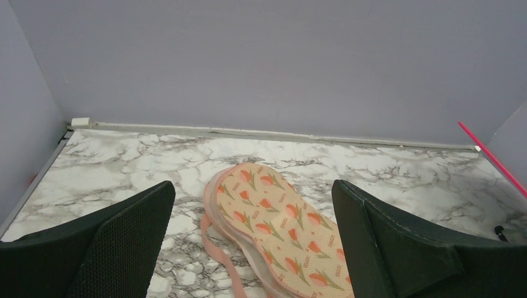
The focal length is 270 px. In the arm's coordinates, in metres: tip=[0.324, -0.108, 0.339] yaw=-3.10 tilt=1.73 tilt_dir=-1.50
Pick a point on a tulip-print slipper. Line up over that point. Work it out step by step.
Tulip-print slipper: at (279, 226)
Where the gripper would land: below the image
Offset right in the image ≈ 0.082 m
Offset up in the image ≈ 0.169 m
Image right, in the arm's axes = (cos(yaw), sin(yaw)) = (cos(-3.10), sin(-3.10)) = (-0.999, -0.042)
Image up, in the arm's axes = (-sin(yaw), cos(yaw)) = (0.042, -0.999)
Move = offset right × image right + offset up × image up = 0.082 × (-0.999, -0.042) + 0.169 × (0.042, -0.999) = (-0.075, -0.172) m
Target = tip + move = (0.324, -0.108) + (-0.075, -0.172) = (0.249, -0.280) m
Distance to move = √((-0.075)² + (-0.172)²) = 0.188 m
Lined up before moving (within 0.02 m)? 0.188 ≥ 0.02, so no
